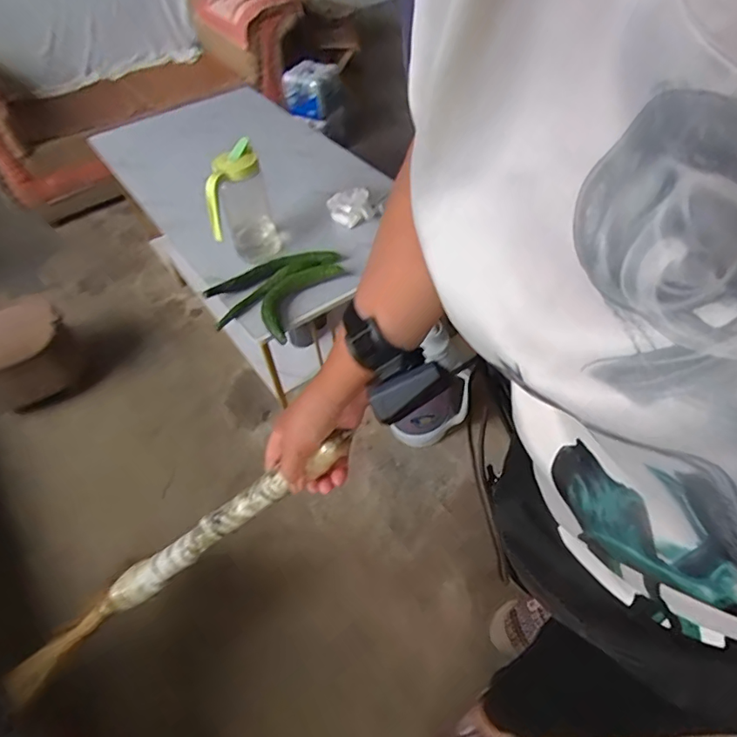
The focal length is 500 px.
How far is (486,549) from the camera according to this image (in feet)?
4.001

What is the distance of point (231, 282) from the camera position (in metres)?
1.155

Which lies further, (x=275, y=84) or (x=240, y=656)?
(x=275, y=84)

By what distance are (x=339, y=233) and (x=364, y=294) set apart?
1039 mm

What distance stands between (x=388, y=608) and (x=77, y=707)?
625 millimetres

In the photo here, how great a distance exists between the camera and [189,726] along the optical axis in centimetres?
97.6

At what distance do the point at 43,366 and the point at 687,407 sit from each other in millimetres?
1724

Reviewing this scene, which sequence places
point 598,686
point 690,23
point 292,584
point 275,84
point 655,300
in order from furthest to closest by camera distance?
point 275,84
point 292,584
point 598,686
point 655,300
point 690,23

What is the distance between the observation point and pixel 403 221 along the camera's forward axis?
385 mm

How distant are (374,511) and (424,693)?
15.66 inches

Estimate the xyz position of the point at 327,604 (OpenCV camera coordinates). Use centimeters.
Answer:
(-9.5, 54.0, 115.5)

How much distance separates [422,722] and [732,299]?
117.3cm

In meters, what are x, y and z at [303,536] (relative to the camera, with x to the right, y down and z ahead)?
(-0.155, 0.401, 1.205)

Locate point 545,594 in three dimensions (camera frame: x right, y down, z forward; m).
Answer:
(0.145, 0.185, 0.413)

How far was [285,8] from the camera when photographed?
7.804 ft

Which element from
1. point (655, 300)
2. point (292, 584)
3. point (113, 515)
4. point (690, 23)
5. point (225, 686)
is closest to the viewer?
point (690, 23)

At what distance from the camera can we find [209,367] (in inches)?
67.52

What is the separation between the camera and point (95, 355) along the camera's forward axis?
5.337 ft

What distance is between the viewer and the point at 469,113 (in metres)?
0.203

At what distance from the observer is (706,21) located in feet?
0.392

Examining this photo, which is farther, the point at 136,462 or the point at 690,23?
the point at 136,462

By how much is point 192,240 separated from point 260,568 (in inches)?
35.51

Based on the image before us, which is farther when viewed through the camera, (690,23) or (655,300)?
(655,300)
